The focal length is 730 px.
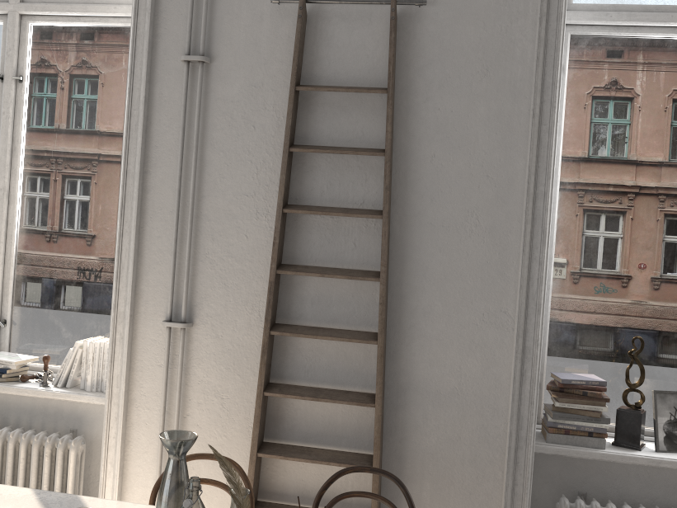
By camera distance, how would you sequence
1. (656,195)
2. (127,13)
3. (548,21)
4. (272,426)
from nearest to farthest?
(548,21)
(272,426)
(656,195)
(127,13)

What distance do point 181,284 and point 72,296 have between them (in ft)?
3.12

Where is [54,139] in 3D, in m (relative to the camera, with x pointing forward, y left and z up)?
(3.84, 1.50, 0.61)

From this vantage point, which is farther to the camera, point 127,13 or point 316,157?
point 127,13

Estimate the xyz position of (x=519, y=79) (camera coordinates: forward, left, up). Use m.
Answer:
(2.98, -0.74, 0.71)

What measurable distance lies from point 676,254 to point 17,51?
3.46m

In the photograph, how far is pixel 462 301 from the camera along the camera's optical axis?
3033 mm

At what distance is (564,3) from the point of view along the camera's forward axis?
2.94 metres

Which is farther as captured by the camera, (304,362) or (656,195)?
(656,195)

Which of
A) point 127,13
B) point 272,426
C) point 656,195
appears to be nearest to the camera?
point 272,426

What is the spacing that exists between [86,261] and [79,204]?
303mm

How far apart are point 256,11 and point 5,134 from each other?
63.9 inches

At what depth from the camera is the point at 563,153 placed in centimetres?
345

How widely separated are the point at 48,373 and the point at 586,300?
265 centimetres

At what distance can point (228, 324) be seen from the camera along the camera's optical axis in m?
3.19

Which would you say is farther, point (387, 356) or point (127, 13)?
point (127, 13)

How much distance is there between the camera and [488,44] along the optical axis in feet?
9.84

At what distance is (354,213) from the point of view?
3.00 meters

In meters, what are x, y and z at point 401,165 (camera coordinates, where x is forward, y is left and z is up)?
(3.06, -0.26, 0.37)

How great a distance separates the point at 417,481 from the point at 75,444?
5.24 feet

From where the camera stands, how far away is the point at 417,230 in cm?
305

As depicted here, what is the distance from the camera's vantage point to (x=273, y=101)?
3.14 m

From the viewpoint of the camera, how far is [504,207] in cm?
300
